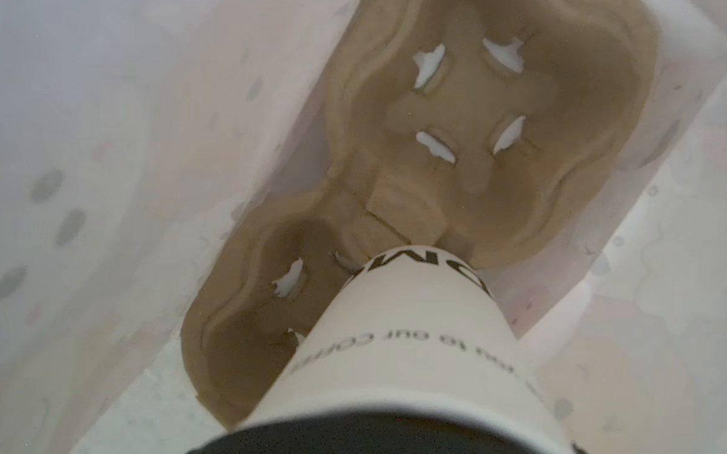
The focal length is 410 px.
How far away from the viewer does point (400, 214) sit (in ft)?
0.526

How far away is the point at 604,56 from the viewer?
0.408 ft

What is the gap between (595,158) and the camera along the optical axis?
0.139 metres

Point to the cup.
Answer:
(413,345)

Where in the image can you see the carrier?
[540, 39]

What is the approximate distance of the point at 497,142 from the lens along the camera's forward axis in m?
0.166

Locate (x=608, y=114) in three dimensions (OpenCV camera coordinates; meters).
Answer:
(0.081, -0.034, 0.131)

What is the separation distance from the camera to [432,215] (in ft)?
0.525

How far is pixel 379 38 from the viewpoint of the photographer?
0.150 metres

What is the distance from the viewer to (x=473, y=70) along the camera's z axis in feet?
0.526

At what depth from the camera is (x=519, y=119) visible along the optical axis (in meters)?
0.162

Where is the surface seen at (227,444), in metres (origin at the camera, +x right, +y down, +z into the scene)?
(-0.019, 0.028, 0.058)

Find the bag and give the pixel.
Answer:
(61,101)
